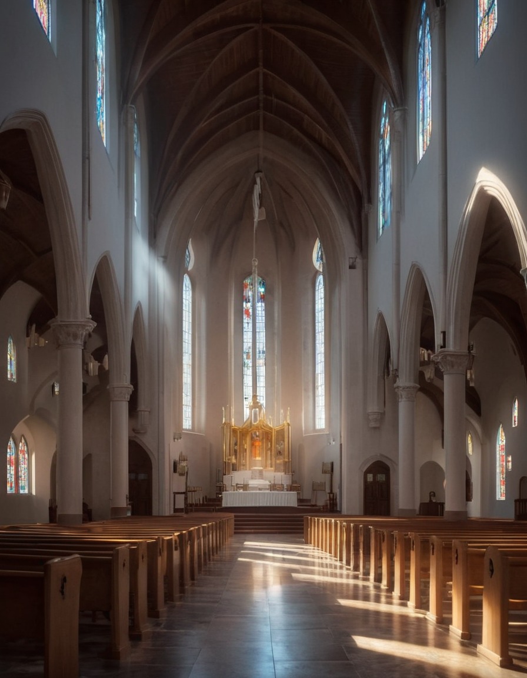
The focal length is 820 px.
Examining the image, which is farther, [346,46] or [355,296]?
[355,296]

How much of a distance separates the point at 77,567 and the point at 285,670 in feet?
5.80

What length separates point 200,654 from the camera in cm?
659

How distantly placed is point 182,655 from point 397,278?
18738mm

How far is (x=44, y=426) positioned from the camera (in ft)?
103

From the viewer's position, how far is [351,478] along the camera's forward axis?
29.9 m

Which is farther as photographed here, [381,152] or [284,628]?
[381,152]

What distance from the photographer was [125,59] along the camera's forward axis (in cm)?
2347

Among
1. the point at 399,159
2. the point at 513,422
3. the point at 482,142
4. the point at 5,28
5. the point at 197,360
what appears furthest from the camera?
the point at 197,360

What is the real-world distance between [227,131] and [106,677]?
29.1 metres

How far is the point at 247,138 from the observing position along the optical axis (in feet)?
110

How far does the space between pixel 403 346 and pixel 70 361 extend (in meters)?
10.4

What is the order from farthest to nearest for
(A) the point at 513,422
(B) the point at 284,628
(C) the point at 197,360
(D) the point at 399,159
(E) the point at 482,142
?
(C) the point at 197,360, (A) the point at 513,422, (D) the point at 399,159, (E) the point at 482,142, (B) the point at 284,628

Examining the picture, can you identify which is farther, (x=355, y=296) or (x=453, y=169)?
(x=355, y=296)

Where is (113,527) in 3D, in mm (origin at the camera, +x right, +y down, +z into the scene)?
(-2400, 3022, 13086)

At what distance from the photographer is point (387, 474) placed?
3044cm

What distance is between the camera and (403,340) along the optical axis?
79.0 ft

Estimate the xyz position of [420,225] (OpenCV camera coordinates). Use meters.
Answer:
(4.09, -2.96, 21.22)

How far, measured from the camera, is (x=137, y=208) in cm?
2752

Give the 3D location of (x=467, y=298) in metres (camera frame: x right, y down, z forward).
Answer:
(4.60, -0.91, 18.36)

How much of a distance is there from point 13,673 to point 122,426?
19.1m

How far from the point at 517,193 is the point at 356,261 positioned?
1707cm

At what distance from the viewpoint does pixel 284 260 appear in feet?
132
